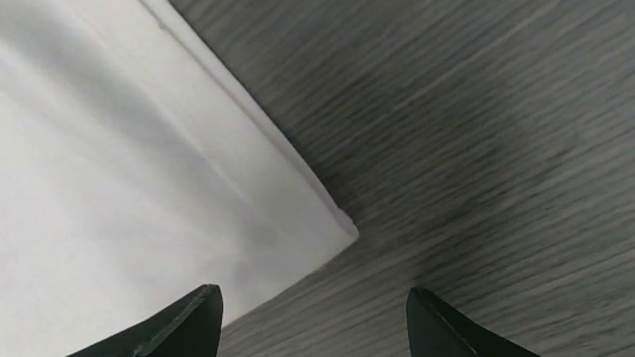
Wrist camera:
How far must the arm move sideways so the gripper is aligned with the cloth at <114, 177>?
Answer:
left by 7.3 cm
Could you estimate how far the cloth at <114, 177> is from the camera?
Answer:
17.2 cm
